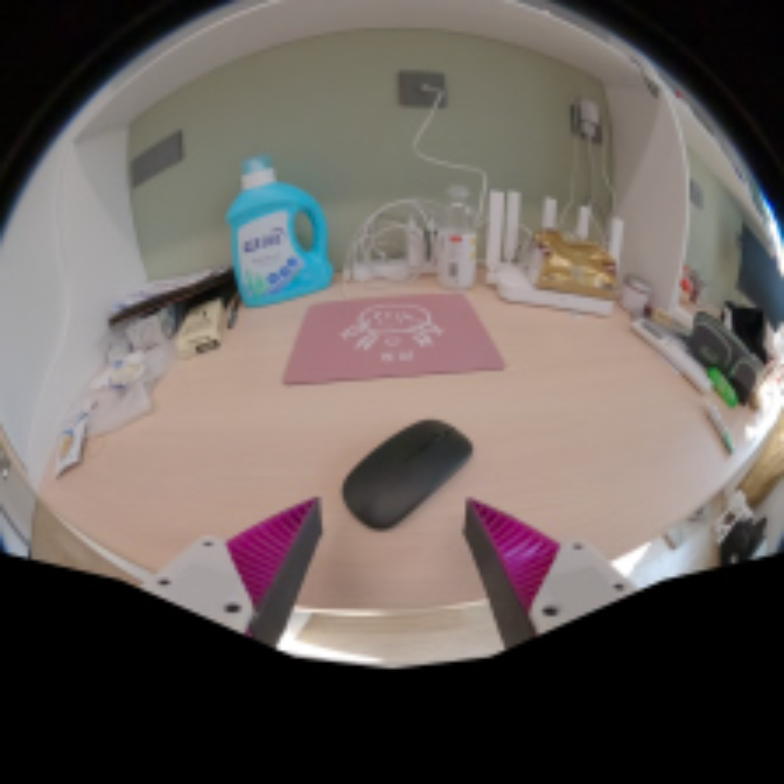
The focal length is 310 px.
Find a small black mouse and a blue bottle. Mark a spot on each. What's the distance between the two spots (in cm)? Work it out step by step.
Small black mouse: at (397, 477), depth ≈ 21.4 cm
Blue bottle: at (271, 264), depth ≈ 46.3 cm
Offset across the image ≈ 34.9 cm
Depth offset = 46.3 - 21.4 = 24.9 cm
Distance = √(offset across the image² + depth offset²) = √(34.9² + 24.9²) = 42.9 cm
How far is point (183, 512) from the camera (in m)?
0.21
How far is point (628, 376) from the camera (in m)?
0.32
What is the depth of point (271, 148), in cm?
41.4
